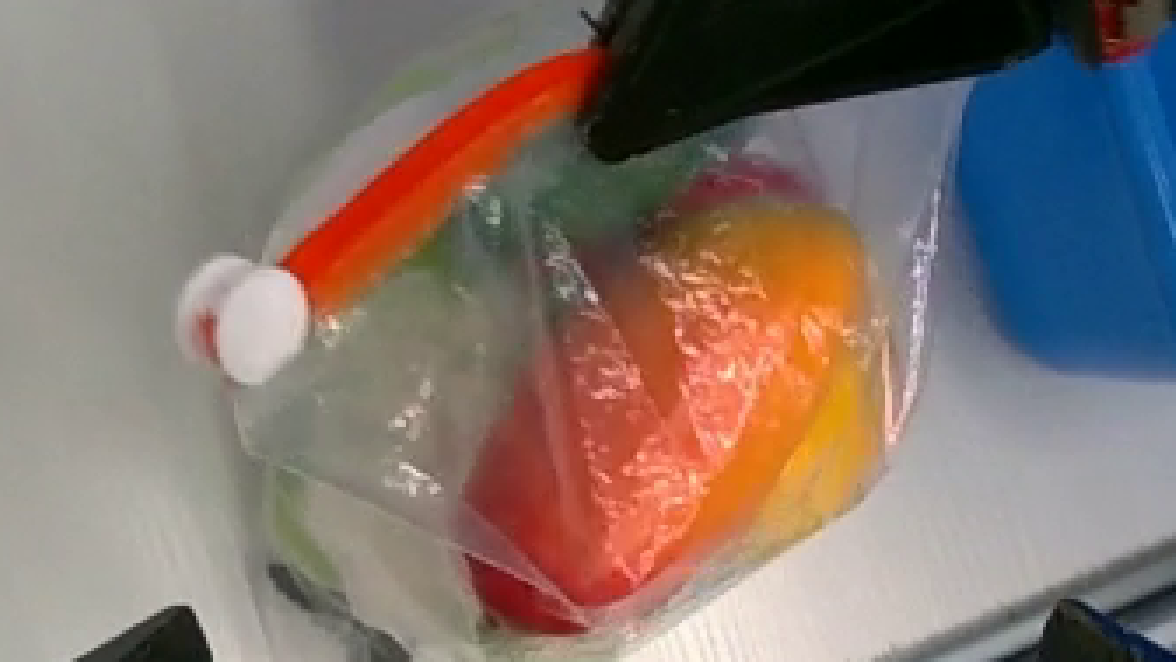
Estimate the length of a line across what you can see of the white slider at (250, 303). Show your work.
Real span ≈ 1.6 cm
Edge pixels: (218, 364), (270, 268)
Apparent span = √((270 - 218)² + (364 - 268)²) = 109 px
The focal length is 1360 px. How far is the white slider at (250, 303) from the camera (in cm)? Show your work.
Depth = focal length · real span / apparent span = 1360 · 1.6 / 109 = 20.0 cm
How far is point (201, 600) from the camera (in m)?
0.389
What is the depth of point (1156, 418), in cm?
52.5
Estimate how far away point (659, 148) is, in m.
0.243
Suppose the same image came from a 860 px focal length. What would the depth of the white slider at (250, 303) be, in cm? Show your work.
Depth = focal length · real span / apparent span = 860 · 1.6 / 109 = 12.6 cm
